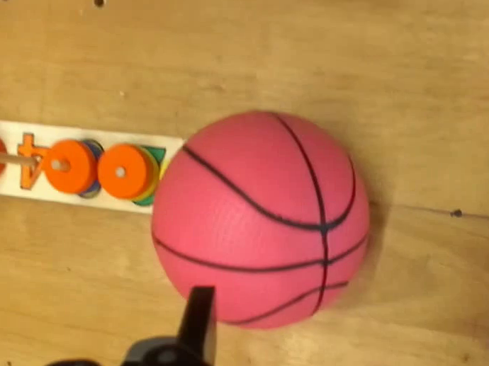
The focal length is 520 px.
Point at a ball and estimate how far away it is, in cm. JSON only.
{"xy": [260, 217], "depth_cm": 25.2}
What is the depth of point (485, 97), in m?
0.32
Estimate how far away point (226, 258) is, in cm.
25.8
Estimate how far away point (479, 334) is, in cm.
32.7
